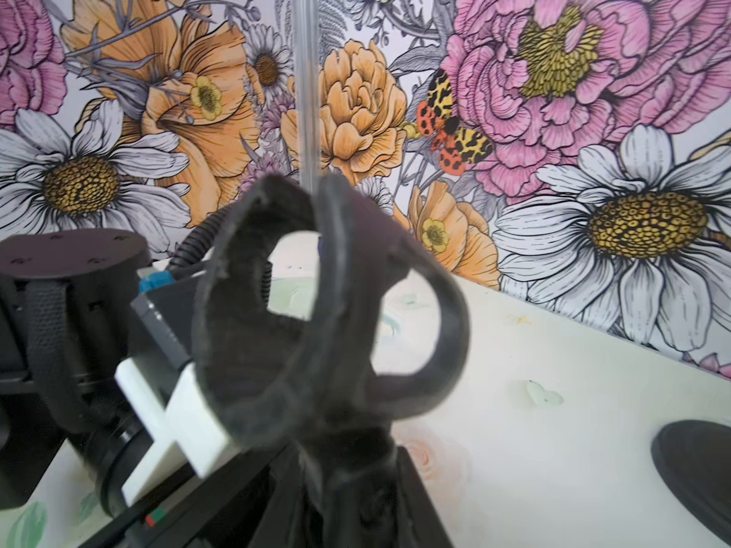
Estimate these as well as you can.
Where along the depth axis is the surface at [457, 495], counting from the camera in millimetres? 225 millimetres
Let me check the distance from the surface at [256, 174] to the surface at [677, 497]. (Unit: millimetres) 738 millimetres
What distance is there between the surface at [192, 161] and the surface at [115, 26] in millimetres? 193 millimetres
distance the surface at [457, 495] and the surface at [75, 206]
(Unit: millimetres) 629 millimetres
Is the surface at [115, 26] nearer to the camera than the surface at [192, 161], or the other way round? The surface at [115, 26]
